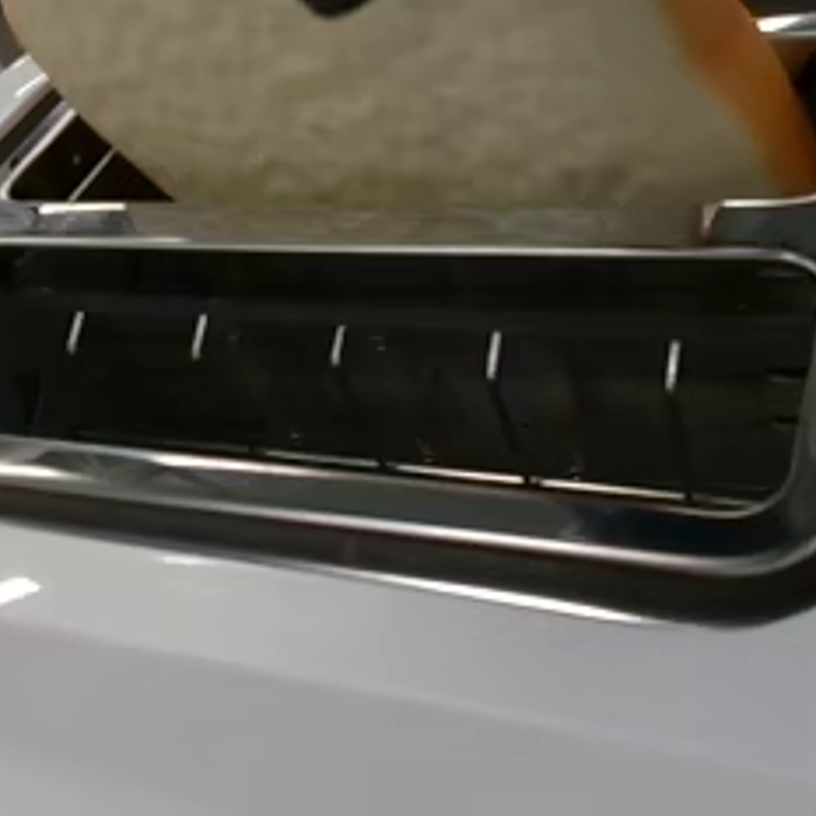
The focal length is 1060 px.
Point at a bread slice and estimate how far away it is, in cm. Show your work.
Position in the image: (422, 96)
Opposite edges: (78, 110), (803, 110)
Apparent size = 803 - 78 = 725 px
Physical size ~ 10.1 cm
Distance from the camera = focal length * physical size / apparent size = 1060 * 10.1 / 725 = 14.8 cm
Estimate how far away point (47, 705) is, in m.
0.109
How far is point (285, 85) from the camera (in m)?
0.141
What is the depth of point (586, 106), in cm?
13.1
